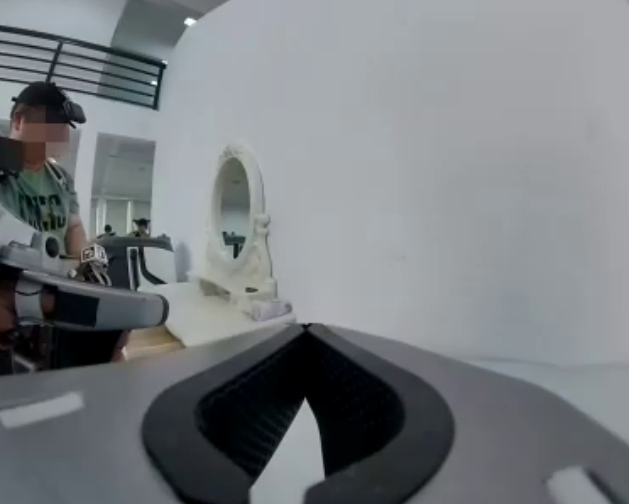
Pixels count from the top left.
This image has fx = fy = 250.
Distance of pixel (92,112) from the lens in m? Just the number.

2.19

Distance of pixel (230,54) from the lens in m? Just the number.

1.38

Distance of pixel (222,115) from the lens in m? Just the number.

1.45

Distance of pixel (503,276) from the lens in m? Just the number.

0.55

